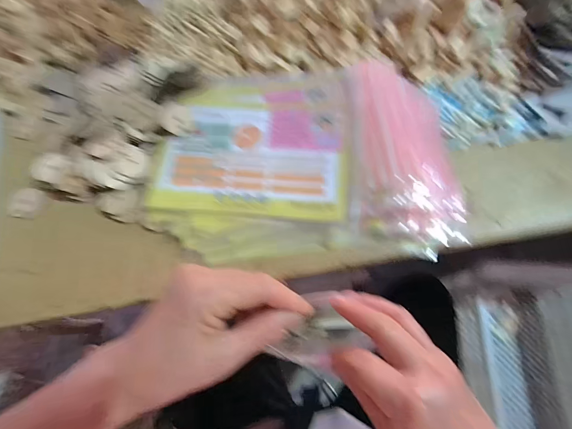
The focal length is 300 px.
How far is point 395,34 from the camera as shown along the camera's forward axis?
391mm

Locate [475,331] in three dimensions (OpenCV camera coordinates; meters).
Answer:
(0.449, 0.277, 0.711)

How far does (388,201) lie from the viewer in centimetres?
29.9

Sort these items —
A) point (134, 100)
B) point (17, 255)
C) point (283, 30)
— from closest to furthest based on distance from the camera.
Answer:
point (17, 255) < point (134, 100) < point (283, 30)

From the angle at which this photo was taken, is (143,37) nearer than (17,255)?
No

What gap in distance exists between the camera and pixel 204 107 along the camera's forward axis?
353 millimetres

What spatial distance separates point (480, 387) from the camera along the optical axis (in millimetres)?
706

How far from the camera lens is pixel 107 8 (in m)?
0.413

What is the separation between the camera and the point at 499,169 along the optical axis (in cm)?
36.4

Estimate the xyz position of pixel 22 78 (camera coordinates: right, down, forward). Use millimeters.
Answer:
(-337, -173, 384)

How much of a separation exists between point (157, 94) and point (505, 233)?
423 millimetres

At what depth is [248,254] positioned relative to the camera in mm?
311

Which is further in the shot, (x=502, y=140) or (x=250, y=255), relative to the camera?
(x=502, y=140)

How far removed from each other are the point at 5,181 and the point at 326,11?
1.381 feet

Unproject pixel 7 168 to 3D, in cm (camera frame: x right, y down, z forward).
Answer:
(-31.1, -5.1, 33.6)

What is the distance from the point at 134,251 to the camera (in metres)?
0.312

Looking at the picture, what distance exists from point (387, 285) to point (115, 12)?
71.0 cm

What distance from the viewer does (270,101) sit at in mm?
356

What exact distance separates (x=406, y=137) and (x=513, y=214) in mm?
153

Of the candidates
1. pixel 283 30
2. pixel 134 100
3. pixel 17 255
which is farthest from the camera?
pixel 283 30

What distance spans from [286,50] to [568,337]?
3.756ft

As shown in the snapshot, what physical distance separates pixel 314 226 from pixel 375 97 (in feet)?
0.511

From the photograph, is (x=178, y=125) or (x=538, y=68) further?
(x=538, y=68)
